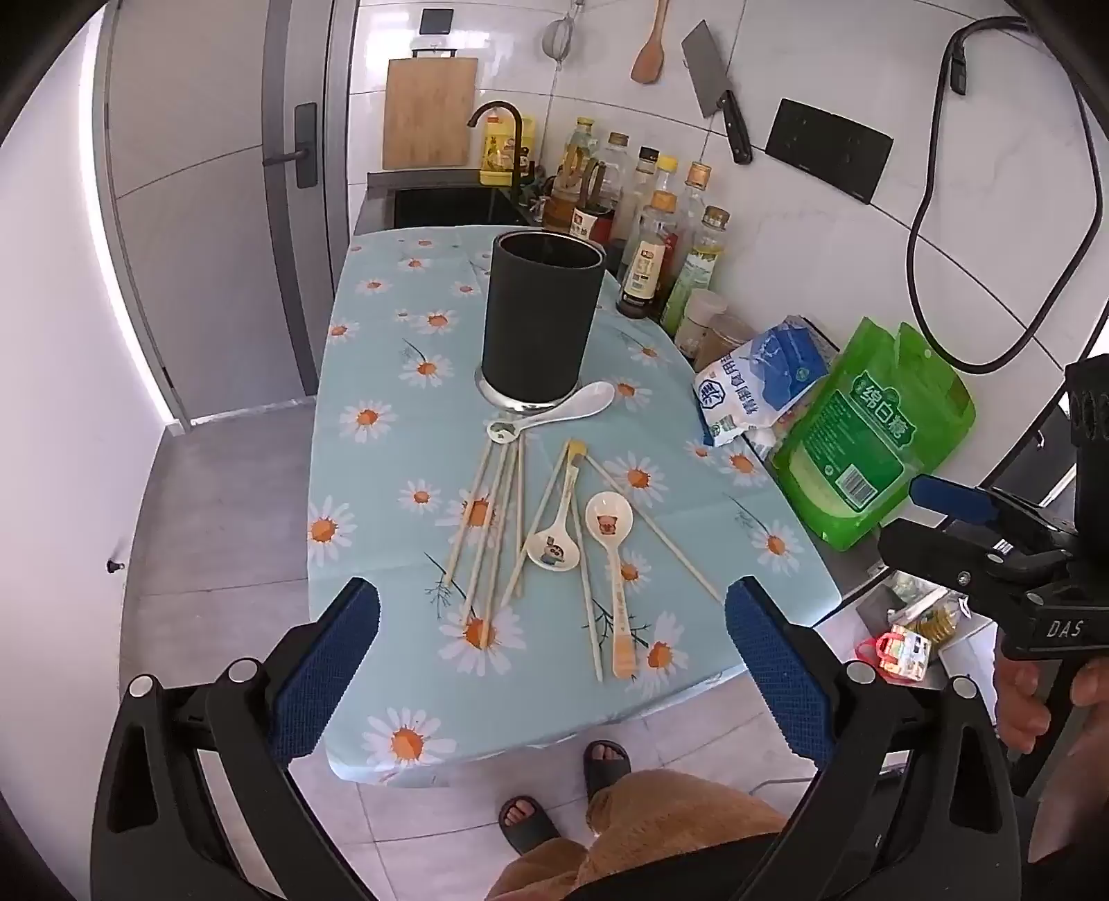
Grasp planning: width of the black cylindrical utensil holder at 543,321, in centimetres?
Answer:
10.0
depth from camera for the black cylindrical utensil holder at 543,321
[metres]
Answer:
0.368
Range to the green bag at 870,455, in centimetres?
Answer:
33.7
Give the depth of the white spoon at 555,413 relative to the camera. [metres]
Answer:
0.441
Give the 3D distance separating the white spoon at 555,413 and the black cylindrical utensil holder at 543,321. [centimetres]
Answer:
10.5
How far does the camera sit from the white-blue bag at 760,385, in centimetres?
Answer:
44.7
